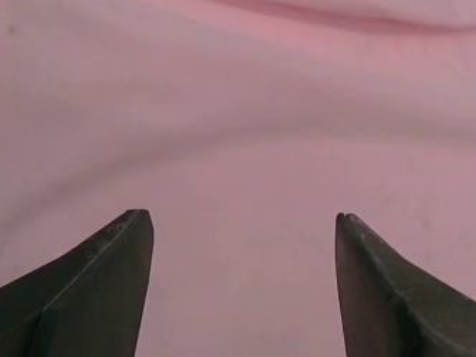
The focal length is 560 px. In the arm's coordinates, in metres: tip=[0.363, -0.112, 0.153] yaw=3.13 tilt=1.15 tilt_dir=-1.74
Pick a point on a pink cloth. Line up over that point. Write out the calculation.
Pink cloth: pixel (164, 62)
Spot straight below the gripper: (159, 256)
Error right in the picture ≈ -0.004 m
Error up in the picture ≈ 0.100 m
Picture right, in the arm's axes = (cos(yaw), sin(yaw)) = (cos(3.13), sin(3.13)) = (-1.000, 0.012)
Picture up, in the arm's axes = (-sin(yaw), cos(yaw)) = (-0.012, -1.000)
Move = error right * picture right + error up * picture up = -0.004 * (-1.000, 0.012) + 0.100 * (-0.012, -1.000) = (0.003, -0.100) m
Target = tip + move = (0.363, -0.112) + (0.003, -0.100) = (0.366, -0.212) m
Length of the move = sqrt(0.003^2 + (-0.100)^2) = 0.100 m
Lined up already (within 0.02 m)? 0.100 >= 0.02, so no
